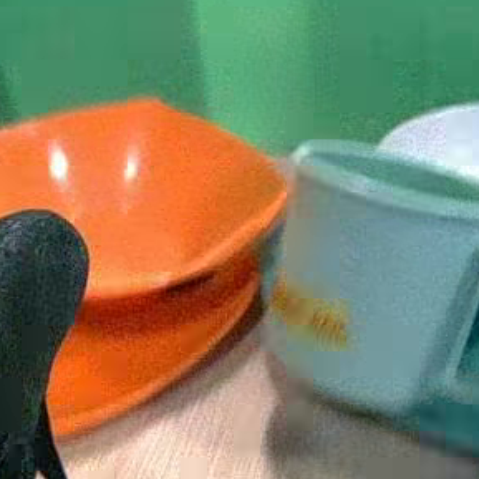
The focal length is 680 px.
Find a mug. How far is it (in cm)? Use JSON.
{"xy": [393, 242], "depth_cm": 22.1}
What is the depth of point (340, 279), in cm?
23.1
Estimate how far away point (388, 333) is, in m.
0.227
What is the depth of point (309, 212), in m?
0.240
